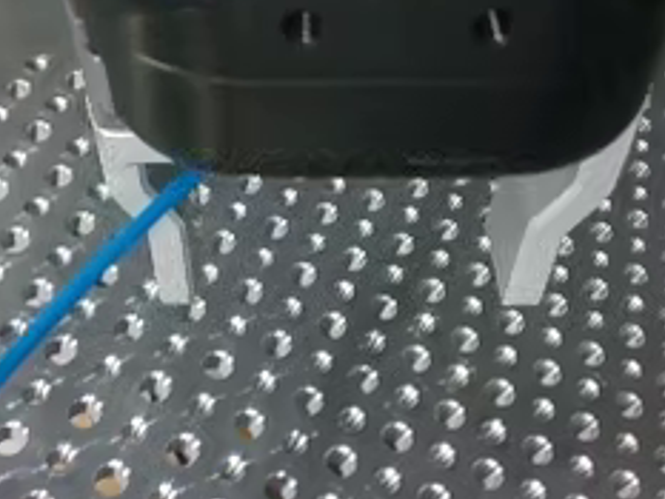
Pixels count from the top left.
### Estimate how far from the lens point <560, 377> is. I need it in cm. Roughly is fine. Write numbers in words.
twenty-nine centimetres

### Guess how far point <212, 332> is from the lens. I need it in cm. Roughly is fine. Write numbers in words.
twenty-six centimetres

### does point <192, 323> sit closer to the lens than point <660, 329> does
yes

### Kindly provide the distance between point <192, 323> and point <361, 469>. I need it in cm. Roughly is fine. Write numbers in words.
six centimetres

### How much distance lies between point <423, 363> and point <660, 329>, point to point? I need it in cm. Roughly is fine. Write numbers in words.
nine centimetres

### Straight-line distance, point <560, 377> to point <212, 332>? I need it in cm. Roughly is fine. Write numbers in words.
eleven centimetres

